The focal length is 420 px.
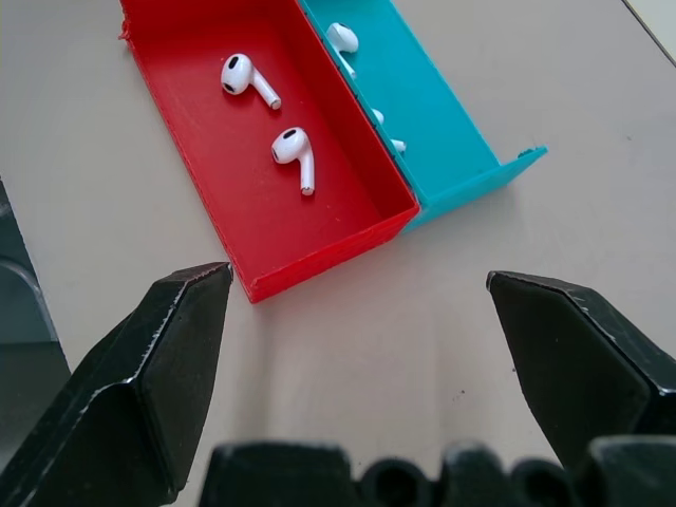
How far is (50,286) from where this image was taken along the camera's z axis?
16.1 centimetres

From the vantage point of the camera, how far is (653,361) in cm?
6.0

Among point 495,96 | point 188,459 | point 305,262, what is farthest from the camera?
point 495,96

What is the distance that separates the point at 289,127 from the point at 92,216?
0.320ft

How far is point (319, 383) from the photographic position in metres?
0.167

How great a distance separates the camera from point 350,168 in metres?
0.203

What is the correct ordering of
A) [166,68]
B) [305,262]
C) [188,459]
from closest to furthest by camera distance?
[188,459] → [305,262] → [166,68]

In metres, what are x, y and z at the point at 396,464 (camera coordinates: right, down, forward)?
(0.008, 0.026, 0.050)

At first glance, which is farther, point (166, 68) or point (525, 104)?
point (525, 104)

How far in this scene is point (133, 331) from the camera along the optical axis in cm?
6.4

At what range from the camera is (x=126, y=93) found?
195 mm

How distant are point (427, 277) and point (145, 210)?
0.128m

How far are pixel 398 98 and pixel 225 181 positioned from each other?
0.104 metres

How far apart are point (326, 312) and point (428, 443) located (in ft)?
0.219

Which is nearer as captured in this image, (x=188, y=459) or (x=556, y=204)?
(x=188, y=459)

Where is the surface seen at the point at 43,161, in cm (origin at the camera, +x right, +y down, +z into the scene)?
(-12.4, -3.9, 17.7)

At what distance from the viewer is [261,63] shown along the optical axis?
8.45 inches

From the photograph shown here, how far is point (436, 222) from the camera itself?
0.203 meters

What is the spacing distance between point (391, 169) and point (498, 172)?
0.052 m

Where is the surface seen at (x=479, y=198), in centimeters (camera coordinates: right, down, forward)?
(7.5, -2.8, 21.2)

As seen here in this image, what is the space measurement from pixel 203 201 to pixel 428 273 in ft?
0.349

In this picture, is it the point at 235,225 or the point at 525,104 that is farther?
the point at 525,104

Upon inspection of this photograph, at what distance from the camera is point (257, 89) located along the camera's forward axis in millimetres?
205
